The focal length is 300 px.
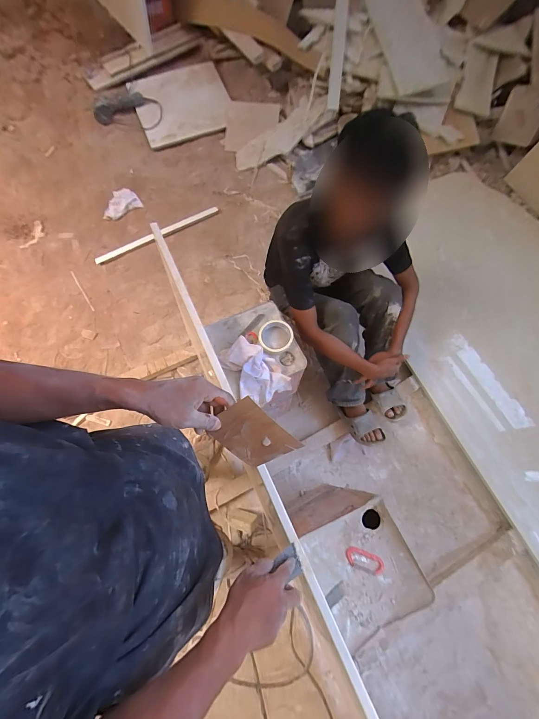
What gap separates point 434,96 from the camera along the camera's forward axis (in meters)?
1.552

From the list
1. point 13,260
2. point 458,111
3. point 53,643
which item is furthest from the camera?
point 458,111

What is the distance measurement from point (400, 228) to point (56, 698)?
2.732 ft

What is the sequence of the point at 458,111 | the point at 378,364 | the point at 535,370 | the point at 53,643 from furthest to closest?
the point at 458,111 → the point at 535,370 → the point at 378,364 → the point at 53,643

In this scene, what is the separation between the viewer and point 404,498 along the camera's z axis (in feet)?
3.728

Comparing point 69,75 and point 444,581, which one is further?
point 69,75

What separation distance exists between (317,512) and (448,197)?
1774 millimetres

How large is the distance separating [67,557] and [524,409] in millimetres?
1551

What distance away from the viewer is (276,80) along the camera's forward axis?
5.475 ft

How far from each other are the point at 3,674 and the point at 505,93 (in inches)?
108.44

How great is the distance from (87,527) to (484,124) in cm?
246.1

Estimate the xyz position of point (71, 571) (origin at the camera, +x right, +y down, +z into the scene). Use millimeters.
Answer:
(-165, 176, 245)

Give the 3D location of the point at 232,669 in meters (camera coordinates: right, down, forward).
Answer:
(-0.043, 0.365, 0.348)

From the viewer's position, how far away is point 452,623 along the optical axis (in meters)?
1.016

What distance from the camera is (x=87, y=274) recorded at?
1.478 m

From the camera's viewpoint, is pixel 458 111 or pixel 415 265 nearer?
pixel 415 265

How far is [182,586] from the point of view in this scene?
1.365ft

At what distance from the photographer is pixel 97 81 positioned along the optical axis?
184.6 centimetres

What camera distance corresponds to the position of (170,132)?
172.1 cm

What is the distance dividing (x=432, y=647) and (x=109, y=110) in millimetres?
2870

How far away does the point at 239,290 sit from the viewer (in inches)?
56.99

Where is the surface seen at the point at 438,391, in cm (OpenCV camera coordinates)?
(68.9, 13.2, 120.7)

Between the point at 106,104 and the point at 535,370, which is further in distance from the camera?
the point at 106,104
